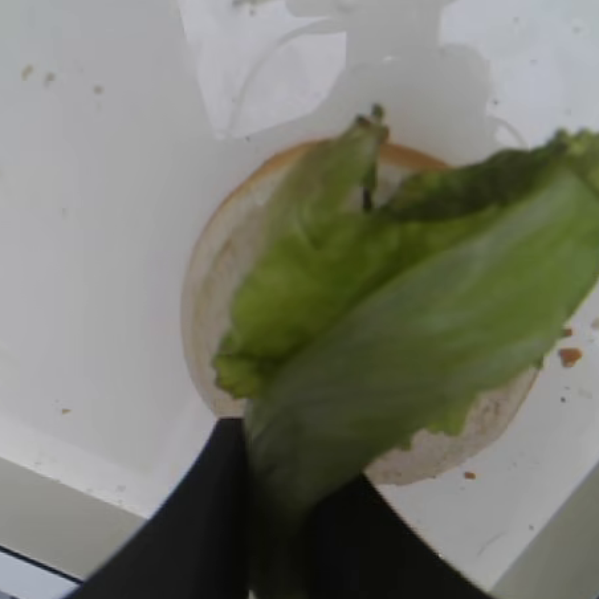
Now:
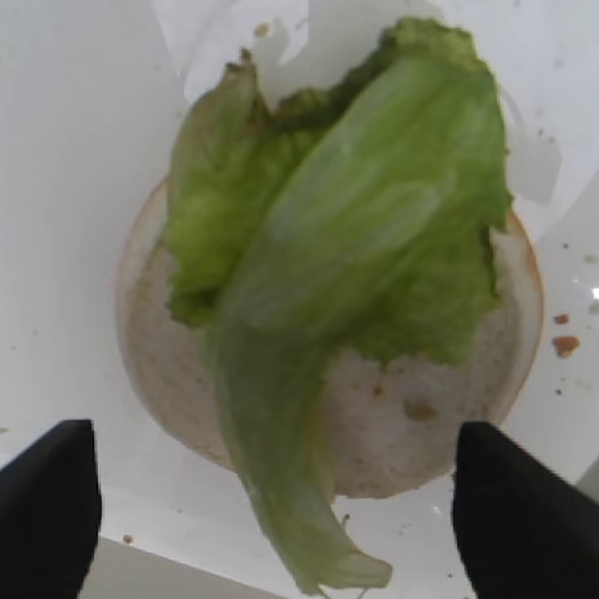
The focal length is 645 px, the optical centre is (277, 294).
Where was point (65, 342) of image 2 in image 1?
[131, 332]
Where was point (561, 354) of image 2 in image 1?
[565, 364]
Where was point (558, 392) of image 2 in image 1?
[562, 400]
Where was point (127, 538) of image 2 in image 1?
hidden
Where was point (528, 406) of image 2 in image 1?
[535, 411]
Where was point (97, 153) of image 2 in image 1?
[178, 168]
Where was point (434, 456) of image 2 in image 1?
[450, 448]
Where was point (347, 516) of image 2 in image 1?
hidden
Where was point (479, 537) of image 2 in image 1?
on the gripper
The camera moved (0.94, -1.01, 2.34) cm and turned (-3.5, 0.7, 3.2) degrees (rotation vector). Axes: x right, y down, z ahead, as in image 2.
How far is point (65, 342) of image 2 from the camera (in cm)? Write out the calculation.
Same point in image 1: (131, 332)
Lens distortion: small
Corrected for the turn = (131, 332) rotated by (3.5, -0.7, -3.2) degrees = (124, 301)
Disparity in x = 124 - 65 = 59 px
Pixels from centre = 124 - 277 = -153 px
Depth = (focal length · move right - pixels from centre · move ahead) / disparity = (645 · 0.94 - (-153) · 2.34) / 59 = (606.3 - (-358.02)) / 59 = 964.32 / 59 = 16.3 cm
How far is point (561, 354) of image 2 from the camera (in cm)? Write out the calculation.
Same point in image 1: (565, 364)
Lens distortion: small
Corrected for the turn = (565, 364) rotated by (3.5, -0.7, -3.2) degrees = (557, 308)
Disparity in y = 308 - 354 = -46 px
Pixels from centre = 308 - 294 = 14 px
Depth = (focal length · move down - pixels from centre · move ahead) / disparity = (645 · (-1.01) - 14 · 2.34) / (-46) = (-651.45 - 32.76) / (-46) = -684.21 / (-46) = 14.9 cm
